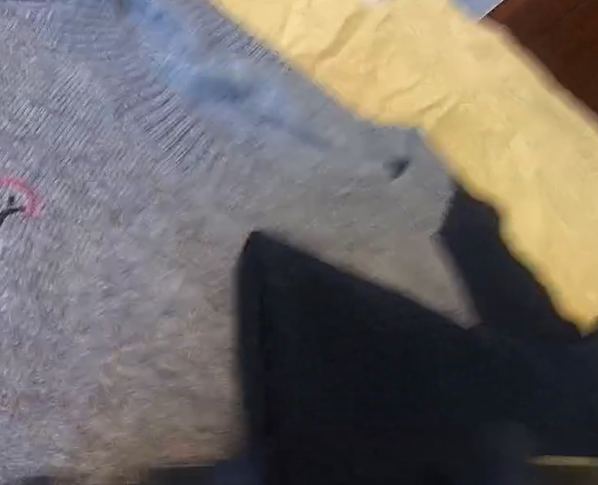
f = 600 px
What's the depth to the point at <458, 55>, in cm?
around 39.0 centimeters
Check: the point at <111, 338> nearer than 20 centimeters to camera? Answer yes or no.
yes
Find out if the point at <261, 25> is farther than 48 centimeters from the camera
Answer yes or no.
no
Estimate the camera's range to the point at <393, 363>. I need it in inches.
around 7.1 inches
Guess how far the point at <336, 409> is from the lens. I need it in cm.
around 16.1 centimeters
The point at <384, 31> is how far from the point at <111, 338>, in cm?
around 24.8 centimeters
